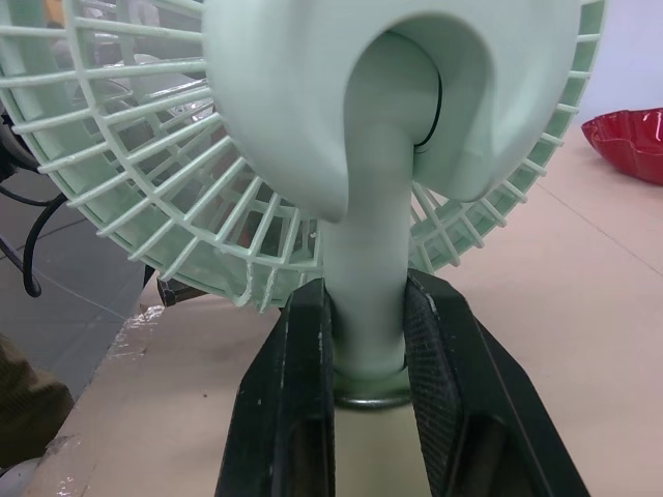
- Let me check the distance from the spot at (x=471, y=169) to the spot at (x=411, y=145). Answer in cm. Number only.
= 1.2
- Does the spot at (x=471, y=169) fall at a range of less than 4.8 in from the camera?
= yes
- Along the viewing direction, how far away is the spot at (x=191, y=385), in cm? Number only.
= 22.6
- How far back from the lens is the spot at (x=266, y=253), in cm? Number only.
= 10.0
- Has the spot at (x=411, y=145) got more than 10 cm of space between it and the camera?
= no
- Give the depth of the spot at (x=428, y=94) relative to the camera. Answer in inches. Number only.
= 2.6
